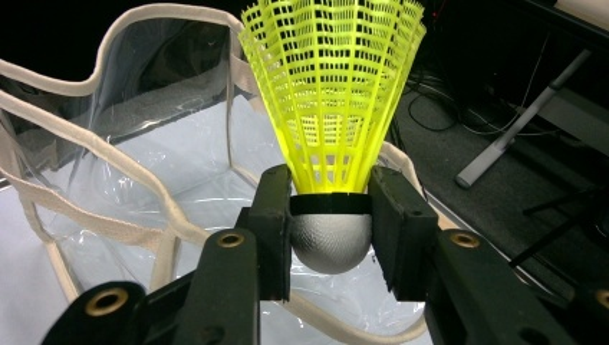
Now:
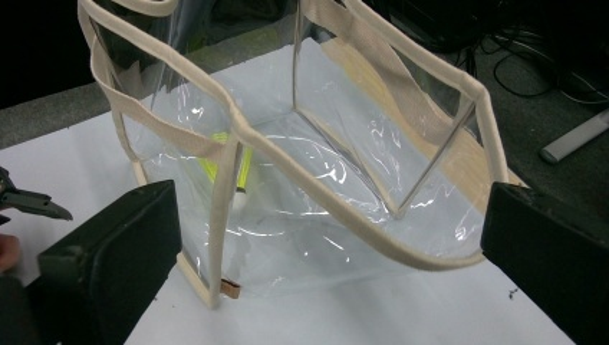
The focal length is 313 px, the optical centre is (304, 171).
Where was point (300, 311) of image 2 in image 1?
out of view
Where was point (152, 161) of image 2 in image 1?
[72, 239]
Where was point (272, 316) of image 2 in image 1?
out of view
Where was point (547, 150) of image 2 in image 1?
[461, 176]
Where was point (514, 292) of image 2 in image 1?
hidden
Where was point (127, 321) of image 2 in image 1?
on the gripper
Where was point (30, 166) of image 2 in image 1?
out of view
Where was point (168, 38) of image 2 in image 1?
[89, 114]
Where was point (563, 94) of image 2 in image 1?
[465, 127]
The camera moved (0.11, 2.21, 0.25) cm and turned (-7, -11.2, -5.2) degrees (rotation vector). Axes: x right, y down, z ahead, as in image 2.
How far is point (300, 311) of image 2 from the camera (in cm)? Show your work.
Match in image 1: out of view, so can't triangulate
Depth: about 29.8 cm
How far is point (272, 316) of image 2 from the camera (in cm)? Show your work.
Match in image 1: out of view, so can't triangulate
Depth: about 29.4 cm
